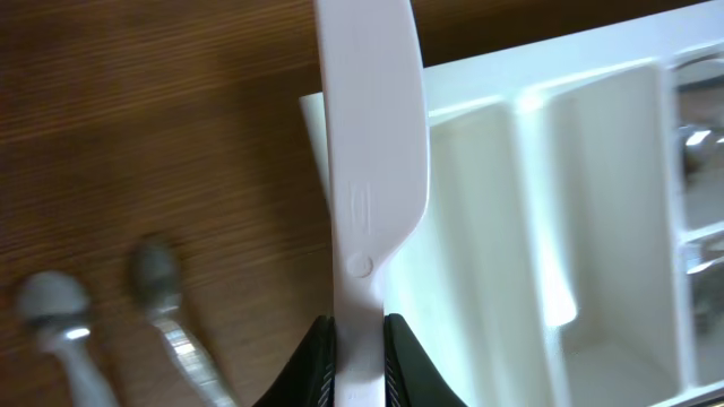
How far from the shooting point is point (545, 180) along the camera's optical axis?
9.24 inches

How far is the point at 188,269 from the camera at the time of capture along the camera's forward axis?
0.692ft

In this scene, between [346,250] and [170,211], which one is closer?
[346,250]

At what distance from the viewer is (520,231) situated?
0.237 meters

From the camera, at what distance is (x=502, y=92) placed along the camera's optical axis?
0.173m

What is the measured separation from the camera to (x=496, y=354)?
248 mm

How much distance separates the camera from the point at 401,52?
0.079m

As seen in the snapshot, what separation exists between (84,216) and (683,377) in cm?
36.1

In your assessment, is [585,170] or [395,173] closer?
[395,173]

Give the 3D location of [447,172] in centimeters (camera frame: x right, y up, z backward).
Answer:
(5.1, 2.0, -22.3)

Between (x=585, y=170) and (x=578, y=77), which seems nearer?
(x=578, y=77)

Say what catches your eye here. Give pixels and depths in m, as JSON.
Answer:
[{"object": "knife", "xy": [372, 170], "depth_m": 0.082}]

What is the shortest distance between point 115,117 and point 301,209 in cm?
11.0

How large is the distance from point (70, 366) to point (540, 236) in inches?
11.59

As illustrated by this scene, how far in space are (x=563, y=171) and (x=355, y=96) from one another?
0.204m

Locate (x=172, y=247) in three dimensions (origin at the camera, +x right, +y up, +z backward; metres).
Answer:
(-0.109, -0.024, -0.208)

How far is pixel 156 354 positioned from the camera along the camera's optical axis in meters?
0.215

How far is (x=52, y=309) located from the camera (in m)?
0.201
